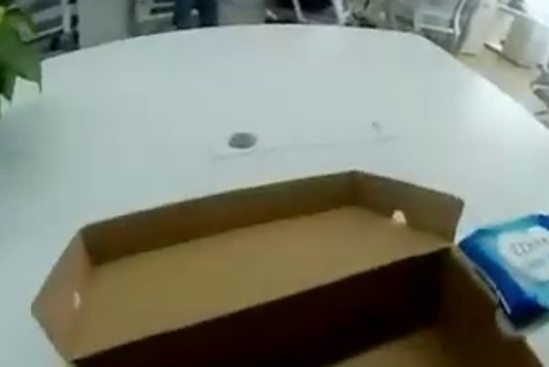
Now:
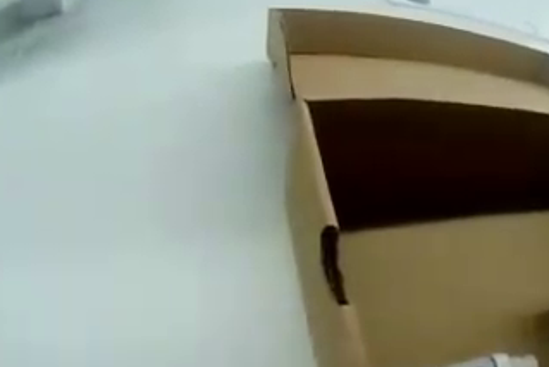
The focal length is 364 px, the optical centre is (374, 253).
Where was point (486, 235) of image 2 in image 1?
out of view
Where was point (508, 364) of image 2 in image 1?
out of view
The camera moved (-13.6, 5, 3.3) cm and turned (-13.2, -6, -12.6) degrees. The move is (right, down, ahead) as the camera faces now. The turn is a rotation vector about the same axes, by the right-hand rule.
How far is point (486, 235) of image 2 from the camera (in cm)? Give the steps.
Same point in image 1: out of view, so can't triangulate
Depth by eye ≈ 24.9 cm
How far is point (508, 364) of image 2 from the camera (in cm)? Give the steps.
Same point in image 1: out of view, so can't triangulate
Depth by eye ≈ 18.6 cm
